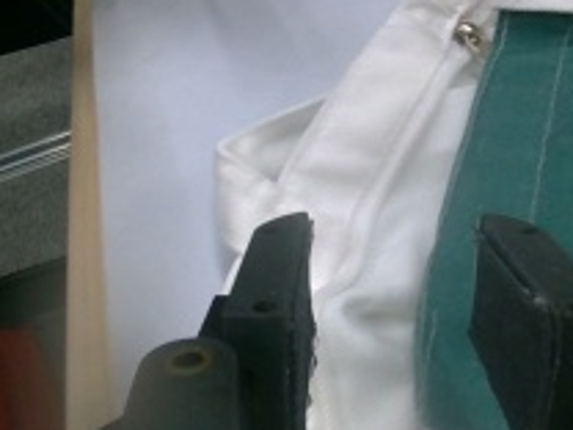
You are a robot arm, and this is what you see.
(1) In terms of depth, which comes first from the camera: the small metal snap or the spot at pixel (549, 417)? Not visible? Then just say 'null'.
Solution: The spot at pixel (549, 417).
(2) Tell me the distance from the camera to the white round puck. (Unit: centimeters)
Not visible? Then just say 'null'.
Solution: null
